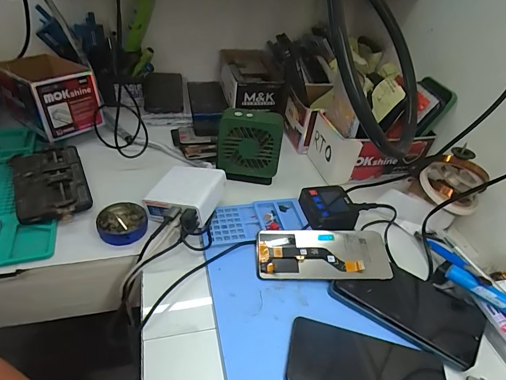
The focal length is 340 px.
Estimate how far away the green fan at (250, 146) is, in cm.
52.8
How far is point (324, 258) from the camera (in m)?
0.43
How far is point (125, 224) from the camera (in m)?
0.44
